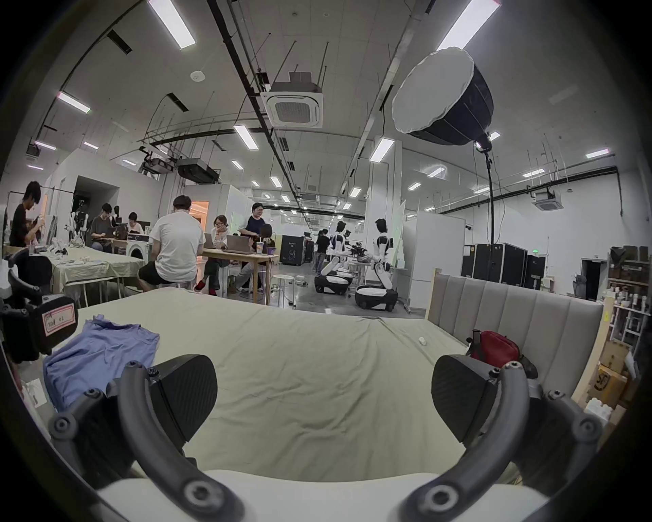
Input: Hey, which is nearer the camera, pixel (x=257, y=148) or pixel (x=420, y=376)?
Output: Pixel (x=420, y=376).
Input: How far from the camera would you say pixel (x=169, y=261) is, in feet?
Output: 4.4 feet.
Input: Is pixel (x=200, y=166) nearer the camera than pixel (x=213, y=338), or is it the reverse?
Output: Pixel (x=213, y=338).
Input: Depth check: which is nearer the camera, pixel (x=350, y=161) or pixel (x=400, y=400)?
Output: Pixel (x=400, y=400).
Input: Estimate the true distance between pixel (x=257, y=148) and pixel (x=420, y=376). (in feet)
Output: 18.0 feet.
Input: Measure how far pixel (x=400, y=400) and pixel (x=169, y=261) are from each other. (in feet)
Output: 6.1 feet.
